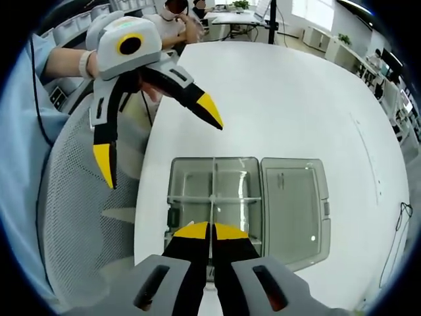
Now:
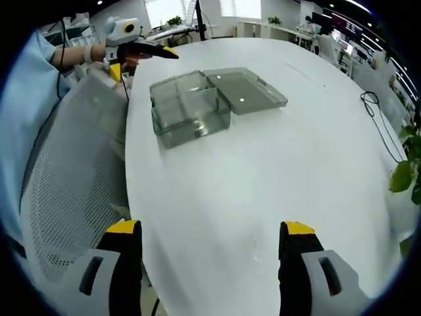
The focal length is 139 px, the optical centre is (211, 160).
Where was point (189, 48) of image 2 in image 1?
[253, 53]
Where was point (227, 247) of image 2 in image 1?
out of view
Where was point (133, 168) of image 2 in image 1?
[141, 258]
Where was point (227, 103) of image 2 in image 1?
hidden
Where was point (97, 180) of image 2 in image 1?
[106, 242]
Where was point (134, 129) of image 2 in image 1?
[146, 206]
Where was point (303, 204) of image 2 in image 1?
out of view
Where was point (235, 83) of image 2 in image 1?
[294, 203]
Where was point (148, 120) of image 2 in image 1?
[165, 203]
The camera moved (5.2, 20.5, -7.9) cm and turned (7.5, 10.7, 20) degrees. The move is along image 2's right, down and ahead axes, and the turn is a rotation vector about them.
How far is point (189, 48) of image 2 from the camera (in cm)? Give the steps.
Match in image 1: (253, 53)
Lens distortion: too large to triangulate
Depth ≈ 54.1 cm
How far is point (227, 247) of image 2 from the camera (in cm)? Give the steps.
Match in image 1: out of view, so can't triangulate
Depth ≈ 14.0 cm
